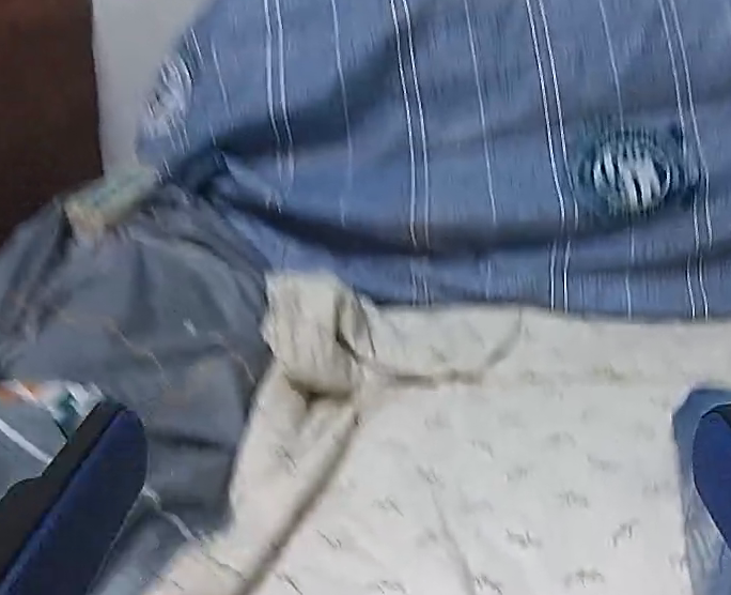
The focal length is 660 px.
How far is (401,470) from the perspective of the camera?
0.532 metres

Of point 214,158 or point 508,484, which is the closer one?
point 508,484

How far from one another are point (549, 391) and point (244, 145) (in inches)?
17.00

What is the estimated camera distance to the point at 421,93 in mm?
725

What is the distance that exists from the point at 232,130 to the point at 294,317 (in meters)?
0.250

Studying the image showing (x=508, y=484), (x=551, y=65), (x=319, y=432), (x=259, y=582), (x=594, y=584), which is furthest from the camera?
(x=551, y=65)

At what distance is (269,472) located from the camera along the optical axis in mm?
521

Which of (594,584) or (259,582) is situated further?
(259,582)

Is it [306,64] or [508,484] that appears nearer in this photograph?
[508,484]

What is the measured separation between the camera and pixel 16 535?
76 mm

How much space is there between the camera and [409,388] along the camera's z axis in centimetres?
63.8

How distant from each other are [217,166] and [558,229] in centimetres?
39.2

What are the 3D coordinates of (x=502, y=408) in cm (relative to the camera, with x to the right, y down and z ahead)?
(12.5, 10.4, 59.3)

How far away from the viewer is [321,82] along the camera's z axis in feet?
2.346

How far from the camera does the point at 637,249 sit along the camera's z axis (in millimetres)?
665

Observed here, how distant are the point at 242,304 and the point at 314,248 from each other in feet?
0.366

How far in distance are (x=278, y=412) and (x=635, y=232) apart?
41.6cm

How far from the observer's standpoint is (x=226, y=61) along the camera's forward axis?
0.750 m

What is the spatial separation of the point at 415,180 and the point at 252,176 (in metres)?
0.185

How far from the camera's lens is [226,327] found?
0.655m

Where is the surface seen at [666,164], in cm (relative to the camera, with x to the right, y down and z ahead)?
(33.3, -14.3, 66.2)

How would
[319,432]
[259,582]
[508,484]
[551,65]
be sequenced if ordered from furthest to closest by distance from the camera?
1. [551,65]
2. [319,432]
3. [508,484]
4. [259,582]

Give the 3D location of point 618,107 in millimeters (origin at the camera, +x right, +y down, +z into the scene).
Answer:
(285, -211, 679)
